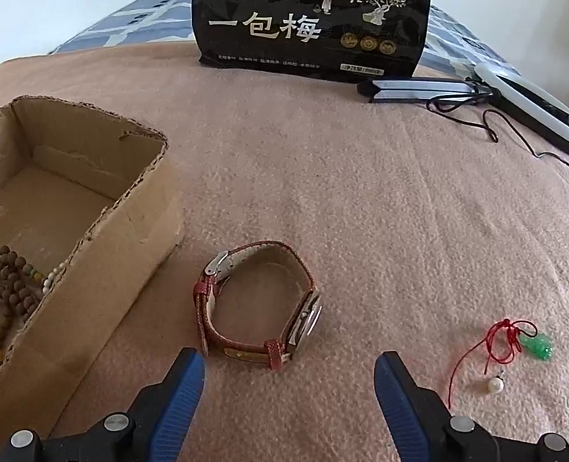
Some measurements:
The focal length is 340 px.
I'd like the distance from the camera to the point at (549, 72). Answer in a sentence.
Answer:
It's roughly 124.5 cm from the lens.
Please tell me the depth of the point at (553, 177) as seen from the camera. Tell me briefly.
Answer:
29.1 cm, roughly.
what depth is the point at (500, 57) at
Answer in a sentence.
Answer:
The point at (500, 57) sits about 70.6 cm away.
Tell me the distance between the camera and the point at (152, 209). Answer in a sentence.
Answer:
It's about 13.8 cm away.
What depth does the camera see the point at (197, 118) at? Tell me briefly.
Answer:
26.4 cm or so.
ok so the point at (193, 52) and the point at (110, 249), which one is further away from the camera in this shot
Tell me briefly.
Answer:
Probably the point at (193, 52).
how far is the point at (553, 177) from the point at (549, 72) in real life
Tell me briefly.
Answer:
About 165.9 cm.
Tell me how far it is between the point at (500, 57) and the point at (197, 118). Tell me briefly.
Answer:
Approximately 88.1 cm.
